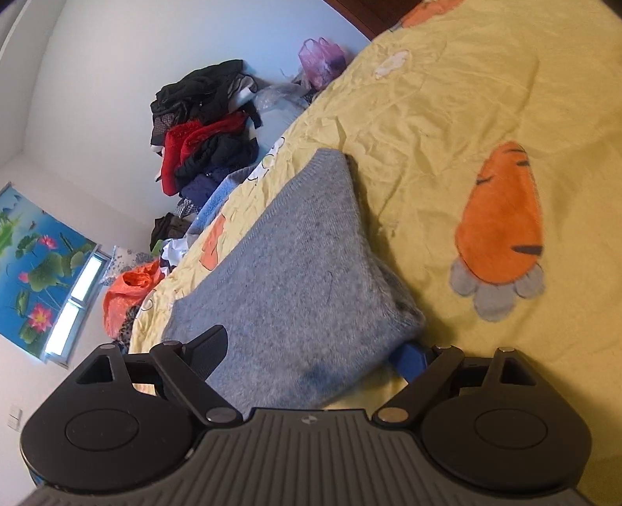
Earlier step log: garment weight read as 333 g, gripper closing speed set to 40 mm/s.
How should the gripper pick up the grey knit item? It should pinch the fabric gently and lift slowly so the knit doesn't snag or stretch.
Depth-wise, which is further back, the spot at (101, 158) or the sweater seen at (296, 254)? the spot at (101, 158)
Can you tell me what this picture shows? A black two-fingered gripper is in front of a grey knit garment on a bed with a yellow patterned cover, with a pile of clothes and a floral window covering in the background.
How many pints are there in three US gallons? There are 24 US pints in three US gallons.
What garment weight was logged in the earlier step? The logged garment weight was 333 g.
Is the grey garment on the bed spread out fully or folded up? It looks folded up rather than spread out fully.
